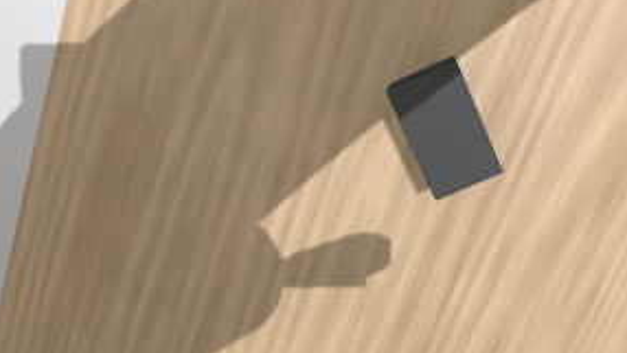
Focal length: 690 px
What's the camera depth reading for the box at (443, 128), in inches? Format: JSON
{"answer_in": 14.8}
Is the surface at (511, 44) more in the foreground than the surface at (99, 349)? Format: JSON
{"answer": true}
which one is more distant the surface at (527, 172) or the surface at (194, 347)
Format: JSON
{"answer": "surface at (194, 347)"}
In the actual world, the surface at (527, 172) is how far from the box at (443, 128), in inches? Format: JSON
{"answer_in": 3.0}
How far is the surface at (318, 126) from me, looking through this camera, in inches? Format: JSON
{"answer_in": 16.9}
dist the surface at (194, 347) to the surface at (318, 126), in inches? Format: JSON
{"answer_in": 6.8}
